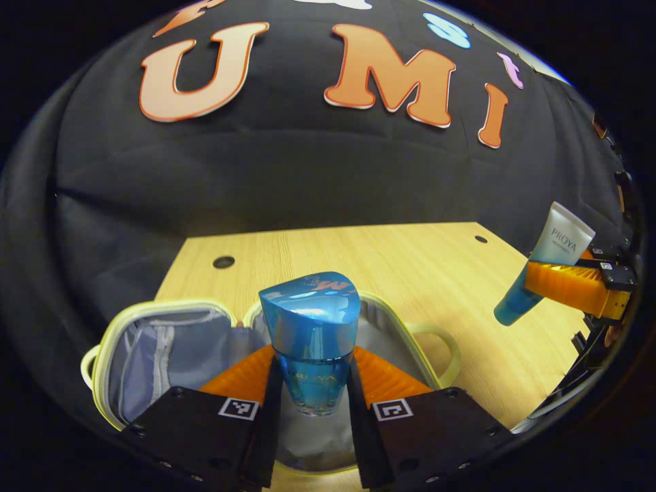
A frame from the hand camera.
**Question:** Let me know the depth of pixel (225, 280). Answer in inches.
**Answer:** 17.5 inches from the camera.

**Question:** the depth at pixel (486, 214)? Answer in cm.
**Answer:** 75.0 centimeters or so.

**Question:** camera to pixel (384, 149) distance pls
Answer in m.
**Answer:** It's about 0.509 meters away.

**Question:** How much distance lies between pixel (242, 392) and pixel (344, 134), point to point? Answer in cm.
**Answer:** approx 54.9 centimeters

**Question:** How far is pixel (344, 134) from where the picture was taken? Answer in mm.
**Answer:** I'd estimate 462 millimeters.

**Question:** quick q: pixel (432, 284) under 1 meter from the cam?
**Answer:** yep

